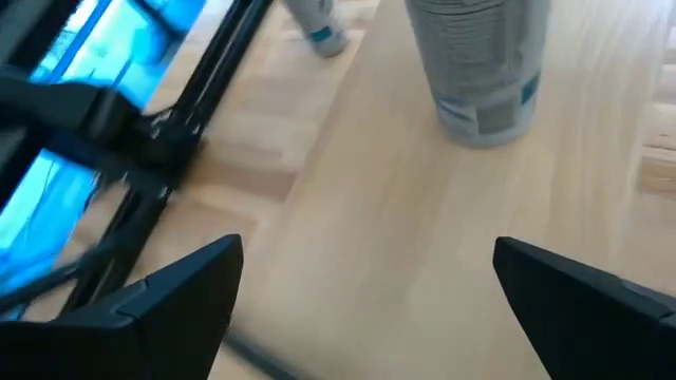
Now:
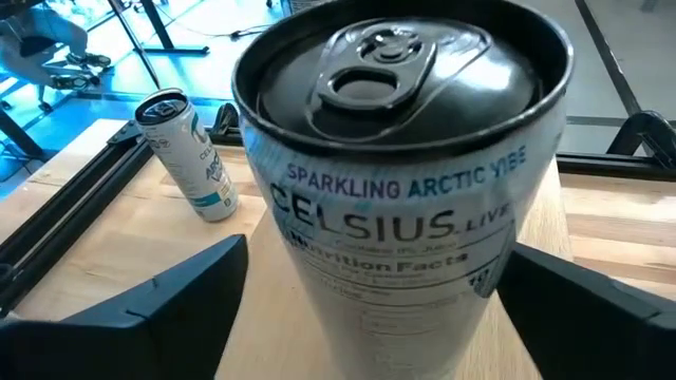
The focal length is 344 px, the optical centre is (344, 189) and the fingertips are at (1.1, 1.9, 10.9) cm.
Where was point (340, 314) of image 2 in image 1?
[423, 27]
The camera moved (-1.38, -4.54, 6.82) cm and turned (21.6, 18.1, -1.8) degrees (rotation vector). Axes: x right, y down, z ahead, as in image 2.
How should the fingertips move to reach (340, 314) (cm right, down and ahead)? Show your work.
Same point in image 1: (423, 27)
Lens distortion: small
Corrected for the turn = (423, 27) rotated by (-21.6, -18.1, 1.8) degrees = (312, 170)
Parallax in y = 170 - 314 = -144 px
Pixels from centre = 170 - 189 = -19 px
Depth = (focal length × move down - pixels from centre × move ahead) / parallax = (344 × (-4.54) - (-19) × 6.82) / (-144) = (-1561.76 - (-129.58)) / (-144) = -1432.18 / (-144) = 9.9 cm
Right of the camera = (x - centre x) × depth / focal length = (340 - 344) × 9.9 / 344 = -0.1 cm
Down from the camera = (y - centre y) × depth / focal length = (314 - 189) × 9.9 / 344 = 3.6 cm
Offset = (right, down, depth) - fingertips = (-0.1, 3.6, 9.9) - (1.1, 1.9, 10.9) = (-1.2, 1.7, -1.0) cm
Is that point where the fingertips would close? maybe
